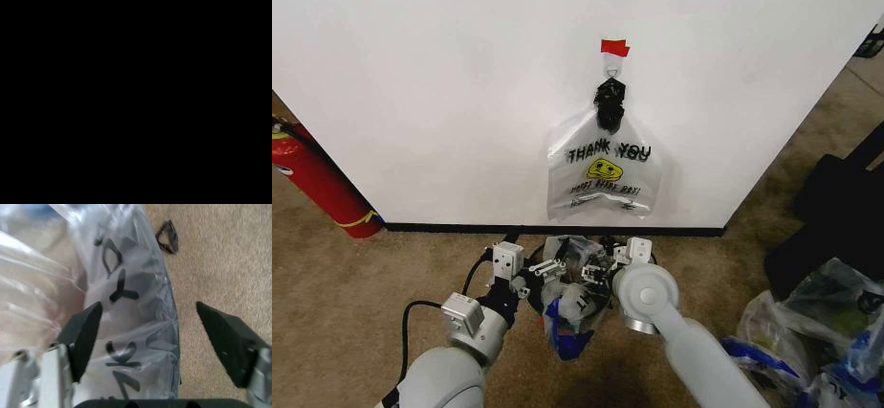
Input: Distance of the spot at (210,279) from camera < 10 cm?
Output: No
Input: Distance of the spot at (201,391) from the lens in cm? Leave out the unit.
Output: 31.1
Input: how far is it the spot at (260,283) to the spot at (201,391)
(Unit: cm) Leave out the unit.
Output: 22.2
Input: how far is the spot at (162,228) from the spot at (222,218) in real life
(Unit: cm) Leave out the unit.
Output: 14.0
